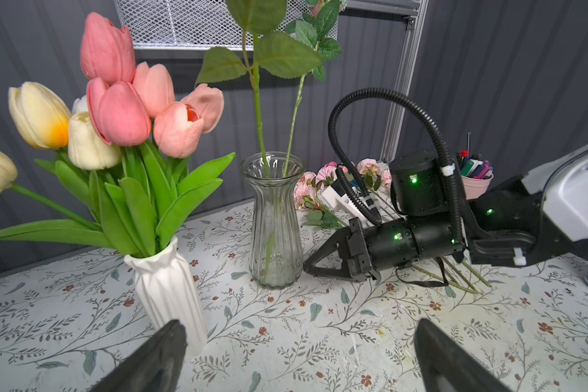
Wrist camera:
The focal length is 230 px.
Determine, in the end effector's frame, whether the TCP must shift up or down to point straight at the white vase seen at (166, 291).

down

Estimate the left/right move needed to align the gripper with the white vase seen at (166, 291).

14.5 cm left

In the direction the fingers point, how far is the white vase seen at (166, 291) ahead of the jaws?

12.4 cm

